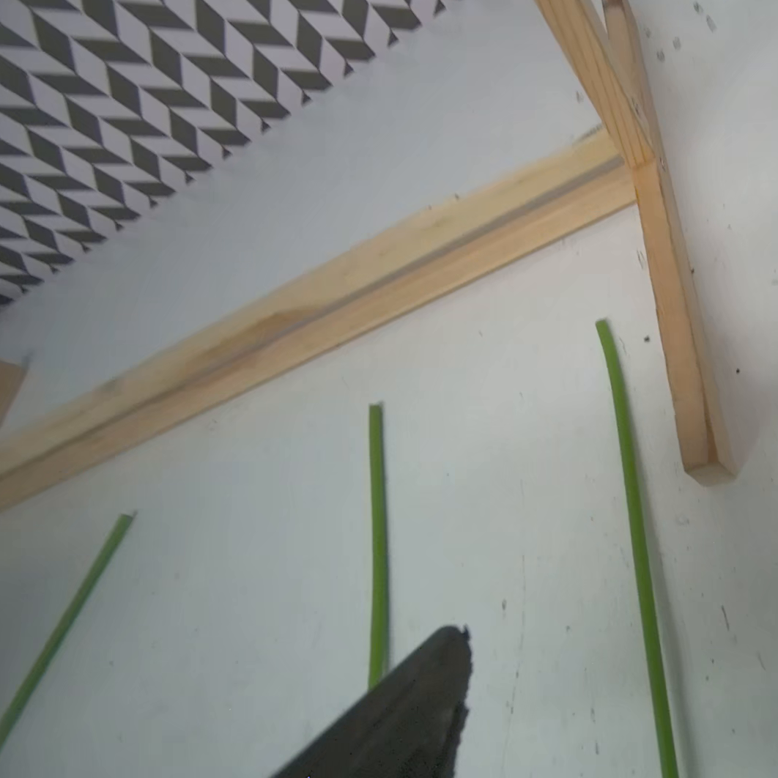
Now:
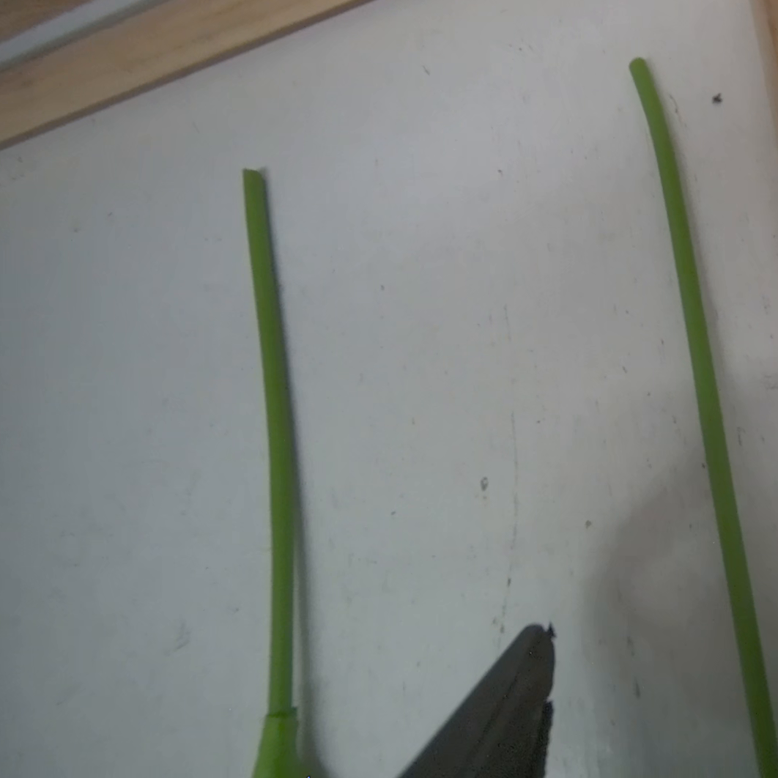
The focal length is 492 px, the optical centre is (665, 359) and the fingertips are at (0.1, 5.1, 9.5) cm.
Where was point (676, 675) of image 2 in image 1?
[622, 735]
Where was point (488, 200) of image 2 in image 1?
[513, 413]
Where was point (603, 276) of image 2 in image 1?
[579, 457]
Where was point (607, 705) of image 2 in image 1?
[577, 761]
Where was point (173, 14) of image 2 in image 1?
[339, 318]
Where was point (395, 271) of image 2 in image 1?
[456, 463]
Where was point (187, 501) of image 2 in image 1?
[317, 632]
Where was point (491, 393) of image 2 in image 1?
[510, 541]
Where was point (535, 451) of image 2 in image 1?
[536, 579]
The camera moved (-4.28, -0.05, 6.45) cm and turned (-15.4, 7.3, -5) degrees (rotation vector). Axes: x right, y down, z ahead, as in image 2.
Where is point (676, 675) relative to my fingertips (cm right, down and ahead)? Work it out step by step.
In image 1: (622, 735)
Lens distortion: small
With the camera's turn undone = (622, 735) rotated by (15.4, -7.3, 5) degrees = (545, 556)
Parallax in x = 545 - 676 = -131 px
Pixels from centre = 545 - 665 = -120 px
Depth = (focal length · move right - pixels from centre · move ahead) / parallax = (492 · (-4.28) - (-120) · 6.45) / (-131) = (-2105.76 - (-774)) / (-131) = -1331.76 / (-131) = 10.2 cm
Right of the camera ≈ 0.2 cm
Down from the camera ≈ 6.1 cm
Offset = (right, down, depth) - fingertips = (0.2, 6.1, 10.2) - (0.1, 5.1, 9.5) = (0.1, 1.0, 0.7) cm
Would the fingertips close on that exact spot? maybe
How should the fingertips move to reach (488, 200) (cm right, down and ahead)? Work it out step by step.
In image 1: (513, 413)
Lens distortion: small, but non-square pixels can throw off triangulation
Depth ≈ 13.4 cm
Right of the camera ≈ -4.8 cm
Down from the camera ≈ -4.1 cm
Offset = (right, down, depth) - fingertips = (-4.8, -4.1, 13.4) - (0.1, 5.1, 9.5) = (-4.9, -9.2, 3.9) cm
Would the fingertips close on that exact spot? no
